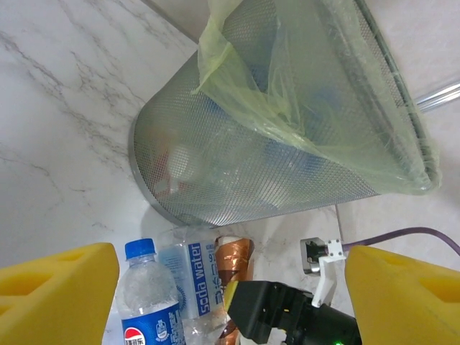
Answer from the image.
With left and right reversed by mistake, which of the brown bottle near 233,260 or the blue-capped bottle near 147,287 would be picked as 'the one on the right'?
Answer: the blue-capped bottle
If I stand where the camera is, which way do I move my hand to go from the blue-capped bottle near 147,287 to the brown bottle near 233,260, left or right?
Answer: right
